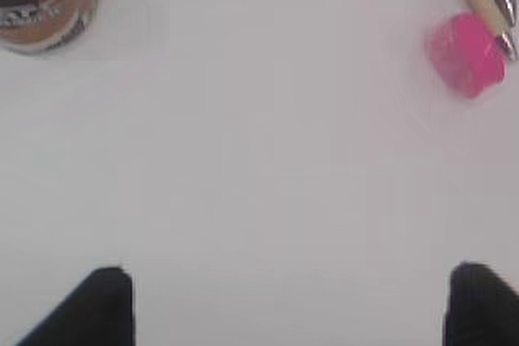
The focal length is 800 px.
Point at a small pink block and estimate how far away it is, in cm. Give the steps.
Position in the image: (464, 53)
Edge pixels: (444, 21), (486, 87)
Span in pixels = √((486 - 444)² + (87 - 21)²) = 78 px
True span ≈ 3.7 cm
Depth = focal length × true span / span in pixels = 800 × 3.7 / 78 = 37.9 cm
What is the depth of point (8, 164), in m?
0.368
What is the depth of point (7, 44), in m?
0.361
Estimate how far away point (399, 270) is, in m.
0.379
